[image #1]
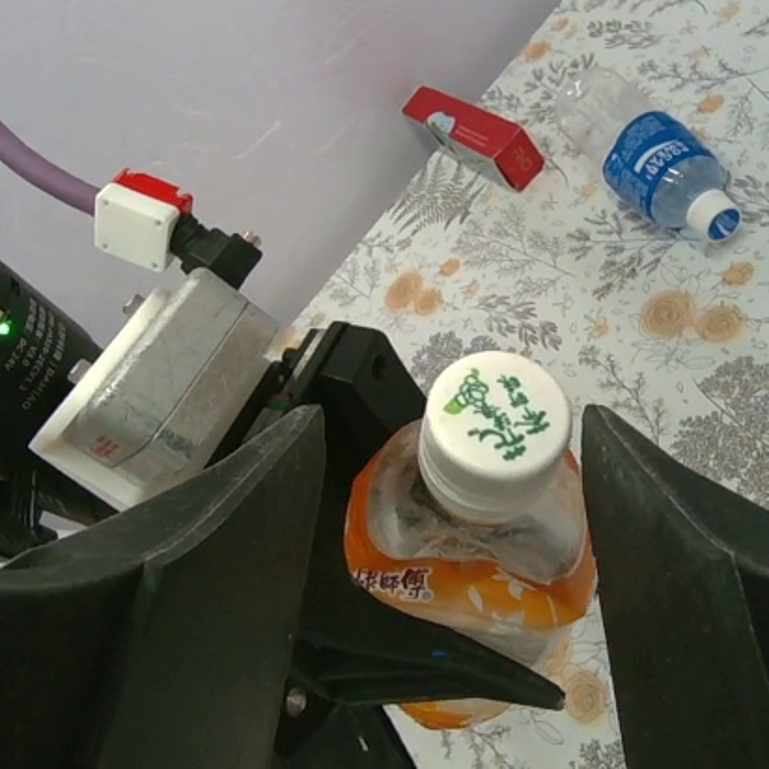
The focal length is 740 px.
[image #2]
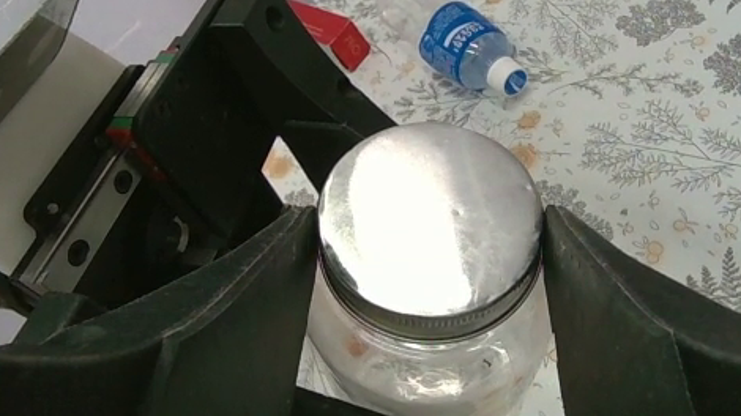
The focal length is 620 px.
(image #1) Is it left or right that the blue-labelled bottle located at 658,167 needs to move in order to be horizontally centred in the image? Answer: left
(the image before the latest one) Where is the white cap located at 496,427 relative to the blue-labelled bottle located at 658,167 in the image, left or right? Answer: left
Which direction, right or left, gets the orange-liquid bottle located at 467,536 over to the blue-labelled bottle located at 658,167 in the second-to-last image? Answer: right
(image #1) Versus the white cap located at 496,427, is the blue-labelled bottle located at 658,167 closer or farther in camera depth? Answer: farther
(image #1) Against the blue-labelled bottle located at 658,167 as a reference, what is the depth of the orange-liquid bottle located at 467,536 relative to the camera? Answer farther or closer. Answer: closer
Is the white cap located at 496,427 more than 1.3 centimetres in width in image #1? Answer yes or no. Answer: Yes
